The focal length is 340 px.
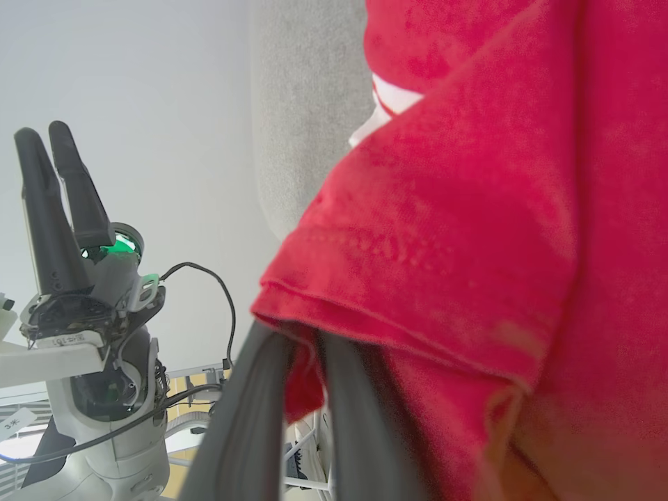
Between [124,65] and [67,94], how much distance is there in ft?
0.33

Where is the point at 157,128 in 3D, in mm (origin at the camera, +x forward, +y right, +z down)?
(536, -294, -205)

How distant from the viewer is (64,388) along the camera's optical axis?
0.20m

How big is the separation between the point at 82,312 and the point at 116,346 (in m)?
0.03

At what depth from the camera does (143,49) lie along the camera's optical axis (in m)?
0.49

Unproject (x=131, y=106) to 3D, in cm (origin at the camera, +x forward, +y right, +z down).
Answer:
(51.3, -32.7, -23.4)

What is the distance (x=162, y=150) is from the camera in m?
0.55

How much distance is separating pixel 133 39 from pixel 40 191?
0.47m

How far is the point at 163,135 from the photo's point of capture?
54.3cm

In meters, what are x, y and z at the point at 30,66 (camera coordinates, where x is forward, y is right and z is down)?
(0.451, -0.455, -0.278)

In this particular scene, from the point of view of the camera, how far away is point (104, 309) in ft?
0.56

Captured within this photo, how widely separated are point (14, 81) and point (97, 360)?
21.97 inches

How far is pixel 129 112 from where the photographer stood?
515mm

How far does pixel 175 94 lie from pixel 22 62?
0.733 feet

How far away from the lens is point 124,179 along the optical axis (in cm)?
55.1

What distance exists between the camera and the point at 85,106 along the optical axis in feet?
1.62

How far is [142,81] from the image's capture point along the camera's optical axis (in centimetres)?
50.4
